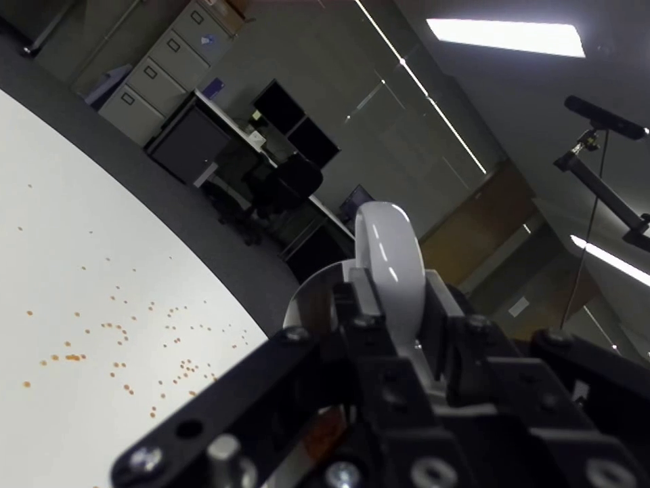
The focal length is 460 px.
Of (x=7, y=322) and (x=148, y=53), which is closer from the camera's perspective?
(x=7, y=322)

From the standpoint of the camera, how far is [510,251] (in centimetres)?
606.6

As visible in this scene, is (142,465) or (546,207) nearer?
(142,465)

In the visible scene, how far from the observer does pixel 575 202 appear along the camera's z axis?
5196mm

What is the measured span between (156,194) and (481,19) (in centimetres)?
258.4

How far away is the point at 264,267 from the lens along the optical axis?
4.121 m

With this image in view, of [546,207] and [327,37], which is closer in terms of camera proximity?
[327,37]

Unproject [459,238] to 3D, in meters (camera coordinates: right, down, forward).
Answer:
(1.677, -0.064, 5.897)

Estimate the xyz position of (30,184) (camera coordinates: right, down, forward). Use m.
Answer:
(-0.332, -0.067, 0.507)

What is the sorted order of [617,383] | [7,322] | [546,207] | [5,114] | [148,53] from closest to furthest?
[617,383], [7,322], [5,114], [148,53], [546,207]

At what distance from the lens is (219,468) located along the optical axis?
0.081 metres

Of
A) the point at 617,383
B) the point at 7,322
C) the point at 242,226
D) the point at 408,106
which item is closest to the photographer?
the point at 617,383

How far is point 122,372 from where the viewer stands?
38.6 cm

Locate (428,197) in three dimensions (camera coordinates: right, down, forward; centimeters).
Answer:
(124.6, -56.4, 569.0)

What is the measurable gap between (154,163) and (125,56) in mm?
956

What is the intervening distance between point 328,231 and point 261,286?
4.981ft

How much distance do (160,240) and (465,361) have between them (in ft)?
2.070

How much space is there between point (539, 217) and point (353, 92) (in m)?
2.946

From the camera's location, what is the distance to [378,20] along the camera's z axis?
188.63 inches

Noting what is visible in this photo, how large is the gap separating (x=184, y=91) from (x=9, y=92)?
5.001ft

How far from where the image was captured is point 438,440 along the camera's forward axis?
0.253 feet

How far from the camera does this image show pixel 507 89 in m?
4.464

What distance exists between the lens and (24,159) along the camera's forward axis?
1.774ft
